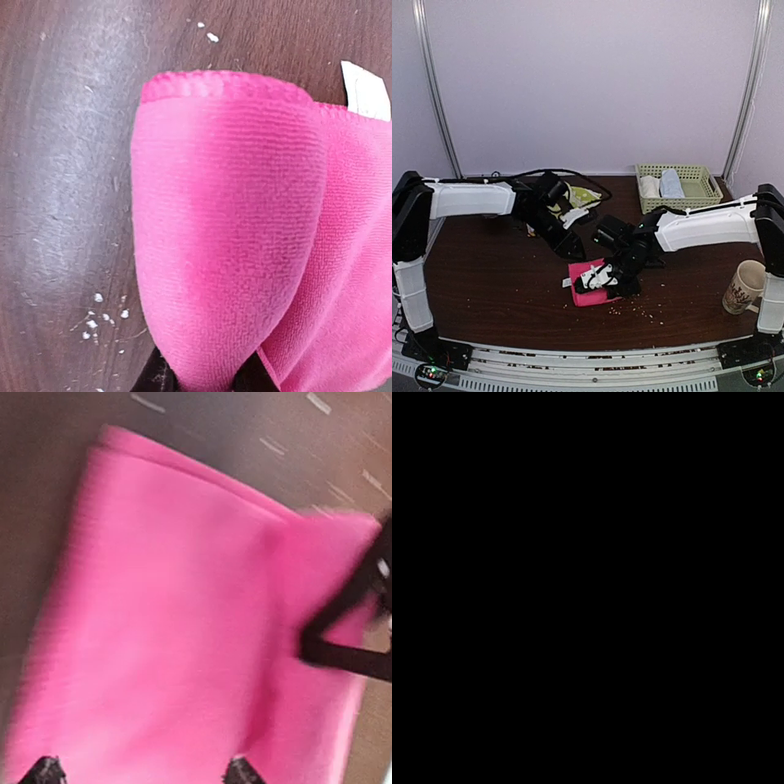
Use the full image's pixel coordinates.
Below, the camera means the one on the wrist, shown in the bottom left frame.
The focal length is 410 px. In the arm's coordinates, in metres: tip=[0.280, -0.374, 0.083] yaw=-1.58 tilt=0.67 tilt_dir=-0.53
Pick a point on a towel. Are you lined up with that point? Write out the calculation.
Towel: at (189, 651)
Spot straight below the gripper: (81, 721)
Offset right in the image ≈ 0.048 m
Offset up in the image ≈ 0.027 m
Image right, in the arm's axes = (cos(yaw), sin(yaw)) = (cos(-1.58), sin(-1.58)) = (-0.009, -1.000)
Image up, in the arm's axes = (-sin(yaw), cos(yaw)) = (1.000, -0.009)
Move = offset right * image right + offset up * image up = 0.048 * (-0.009, -1.000) + 0.027 * (1.000, -0.009) = (0.027, -0.048) m
Goal = tip + move = (0.280, -0.374) + (0.027, -0.048) = (0.307, -0.422) m
Length of the move = sqrt(0.027^2 + (-0.048)^2) = 0.055 m
Lined up (within 0.02 m)? 0.055 >= 0.02, so no
